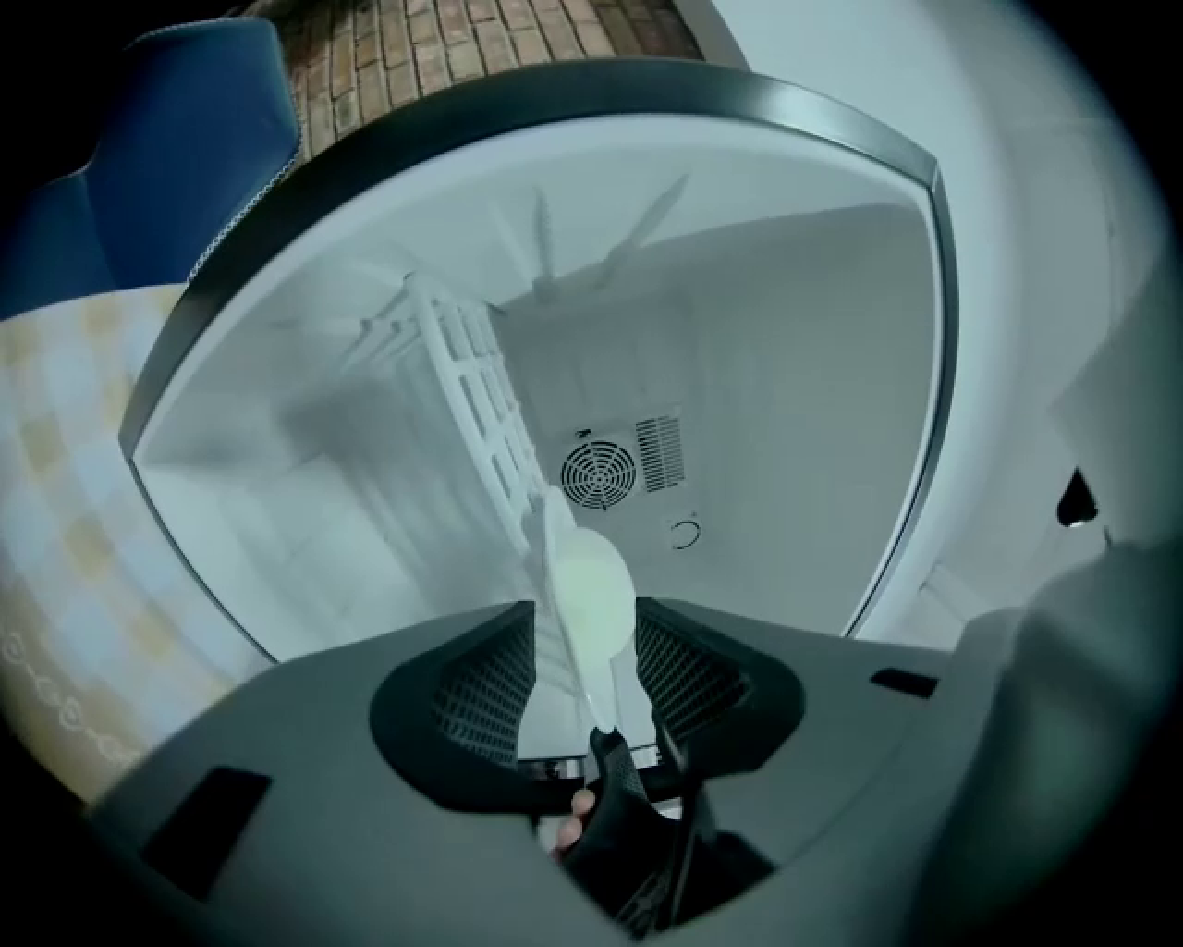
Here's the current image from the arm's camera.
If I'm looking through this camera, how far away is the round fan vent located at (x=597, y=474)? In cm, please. That's 28.6 centimetres.
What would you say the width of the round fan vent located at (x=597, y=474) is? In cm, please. Around 7.8 centimetres, I'd say.
